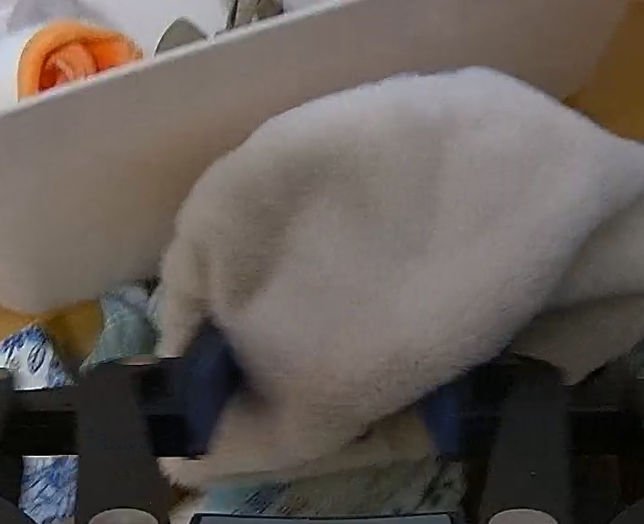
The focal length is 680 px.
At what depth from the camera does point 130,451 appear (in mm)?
77

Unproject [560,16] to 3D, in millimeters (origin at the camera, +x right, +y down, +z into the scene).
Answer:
(80, -80, 204)

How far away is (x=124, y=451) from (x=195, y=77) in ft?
0.315

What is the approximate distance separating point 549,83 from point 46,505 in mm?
236

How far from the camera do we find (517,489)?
69mm

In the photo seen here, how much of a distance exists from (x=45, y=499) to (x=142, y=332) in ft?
0.210

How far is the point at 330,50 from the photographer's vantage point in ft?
0.526

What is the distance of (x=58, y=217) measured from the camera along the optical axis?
0.577ft

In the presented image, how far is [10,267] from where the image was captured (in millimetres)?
192

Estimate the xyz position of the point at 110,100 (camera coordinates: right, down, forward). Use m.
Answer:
(-0.047, -0.035, 0.142)

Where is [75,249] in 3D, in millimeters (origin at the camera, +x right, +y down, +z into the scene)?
(-74, -2, 194)

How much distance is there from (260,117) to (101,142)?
4.3 centimetres

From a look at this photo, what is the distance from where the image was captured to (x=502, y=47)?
0.663 feet

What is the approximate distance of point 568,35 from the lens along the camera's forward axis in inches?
8.61

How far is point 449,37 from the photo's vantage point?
0.181 metres

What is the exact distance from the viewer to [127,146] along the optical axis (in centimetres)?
16.0
